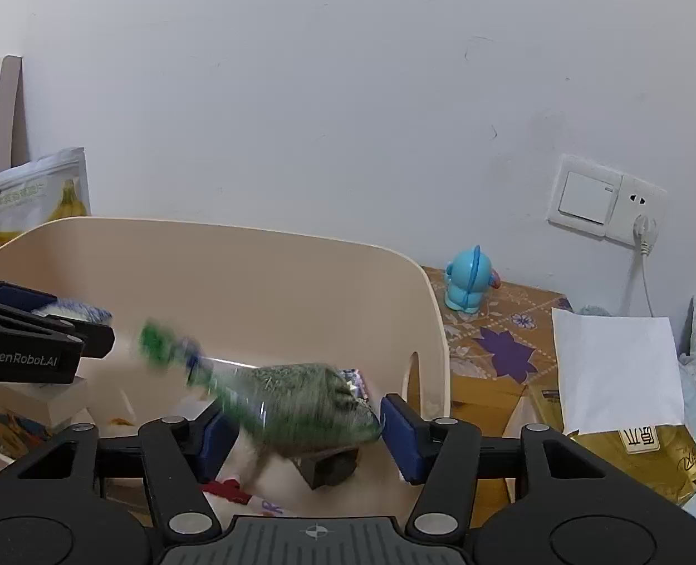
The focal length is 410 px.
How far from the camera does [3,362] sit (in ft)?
0.36

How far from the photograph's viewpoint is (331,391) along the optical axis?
12.6 centimetres

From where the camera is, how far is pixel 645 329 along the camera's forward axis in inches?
9.78

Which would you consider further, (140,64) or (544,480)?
(140,64)

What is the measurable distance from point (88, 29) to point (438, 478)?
0.65m

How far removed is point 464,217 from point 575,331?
275mm

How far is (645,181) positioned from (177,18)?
619mm

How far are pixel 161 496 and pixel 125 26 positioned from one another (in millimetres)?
582

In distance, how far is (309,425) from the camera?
0.12 m

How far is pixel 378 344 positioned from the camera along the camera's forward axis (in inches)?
11.27

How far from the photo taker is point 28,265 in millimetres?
253

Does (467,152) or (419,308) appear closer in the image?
(419,308)

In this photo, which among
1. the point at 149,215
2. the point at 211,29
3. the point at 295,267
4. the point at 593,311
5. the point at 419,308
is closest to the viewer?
the point at 419,308

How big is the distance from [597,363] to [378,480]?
0.523 ft

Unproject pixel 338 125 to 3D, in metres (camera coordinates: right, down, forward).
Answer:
(-0.009, -0.182, 0.461)

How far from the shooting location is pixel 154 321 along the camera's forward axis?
31.3 cm

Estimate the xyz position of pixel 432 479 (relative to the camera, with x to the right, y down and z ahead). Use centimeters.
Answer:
(1.6, 3.6, 7.0)

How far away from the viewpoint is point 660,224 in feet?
1.45

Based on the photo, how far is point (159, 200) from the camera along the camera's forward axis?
0.53 m

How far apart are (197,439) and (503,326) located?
389 millimetres

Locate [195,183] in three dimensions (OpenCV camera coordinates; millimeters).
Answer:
(-199, -133, 516)

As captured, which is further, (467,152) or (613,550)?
(467,152)

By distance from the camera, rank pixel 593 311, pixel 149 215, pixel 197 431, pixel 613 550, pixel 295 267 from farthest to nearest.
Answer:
pixel 149 215 → pixel 593 311 → pixel 295 267 → pixel 197 431 → pixel 613 550
